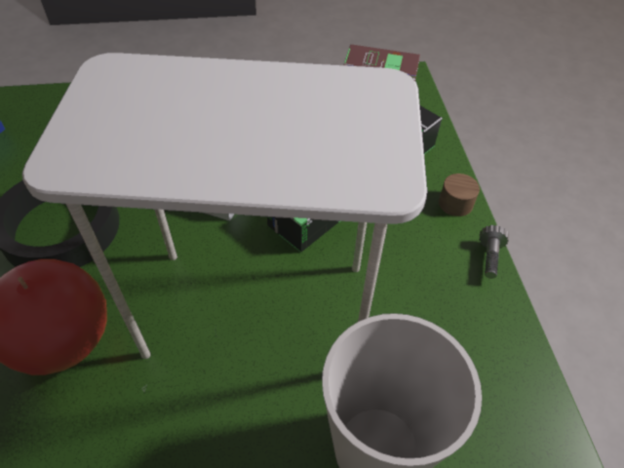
Less than 90 centimetres between the lens and the cylinder seen at (458, 194)? Reply YES or NO.

YES

Who is nearer to the camera, the bolt seen at (492, 246) or pixel (97, 438)?

pixel (97, 438)

For this image, determine the depth of the cup seen at (399, 394).

about 36 centimetres

